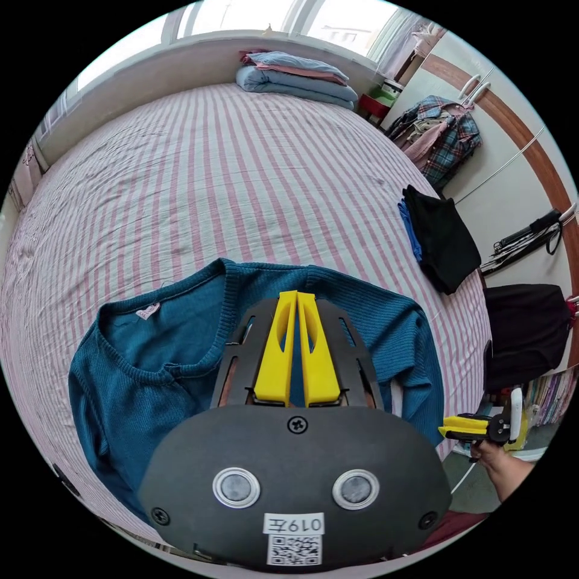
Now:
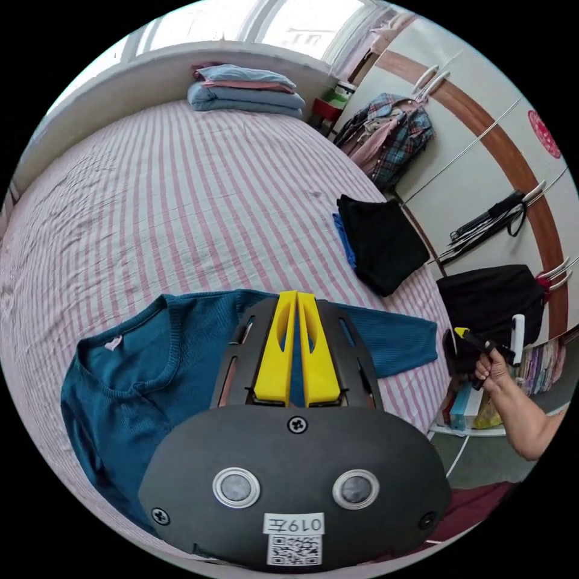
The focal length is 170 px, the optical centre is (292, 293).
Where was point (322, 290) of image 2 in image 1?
[392, 278]
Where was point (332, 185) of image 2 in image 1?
[393, 176]
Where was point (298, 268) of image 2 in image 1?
[369, 251]
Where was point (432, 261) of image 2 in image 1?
[474, 270]
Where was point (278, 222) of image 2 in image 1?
[348, 202]
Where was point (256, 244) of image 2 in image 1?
[328, 220]
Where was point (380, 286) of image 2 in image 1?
[444, 283]
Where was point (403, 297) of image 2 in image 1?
[458, 298]
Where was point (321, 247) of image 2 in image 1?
[389, 234]
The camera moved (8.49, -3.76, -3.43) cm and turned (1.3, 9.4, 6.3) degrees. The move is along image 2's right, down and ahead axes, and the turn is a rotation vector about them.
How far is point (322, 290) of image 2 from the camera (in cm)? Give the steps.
Same point in image 1: (392, 278)
Lens distortion: too large to triangulate
Estimated depth ≈ 40.3 cm
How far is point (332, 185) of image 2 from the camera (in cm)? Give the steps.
Same point in image 1: (393, 176)
Lens distortion: too large to triangulate
Estimated depth ≈ 55.2 cm
